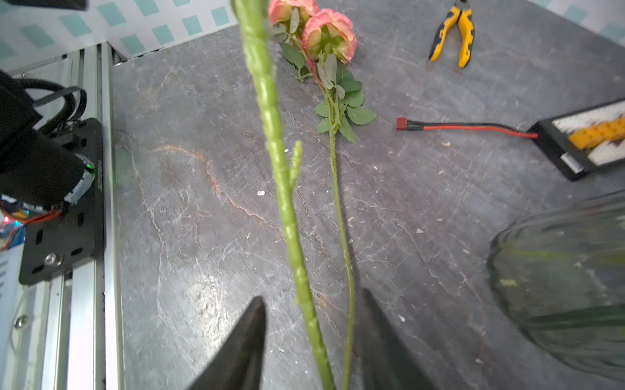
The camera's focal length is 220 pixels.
Which is at less depth: point (390, 197) or point (167, 150)?
A: point (167, 150) B: point (390, 197)
Answer: B
Estimate the true distance between point (227, 101) and point (481, 191).
A: 0.336 m B: 0.200 m
Answer: A
How far back from the lens is point (349, 282)?
A: 0.098 m B: 0.195 m C: 0.388 m D: 0.049 m
Answer: B
Depth to point (227, 101), please.
A: 0.166 m B: 0.087 m C: 0.611 m D: 0.319 m
Answer: D
Compute the depth of point (481, 191) in camera coordinates.
A: 0.470 m B: 0.229 m C: 0.112 m D: 0.054 m
Answer: B
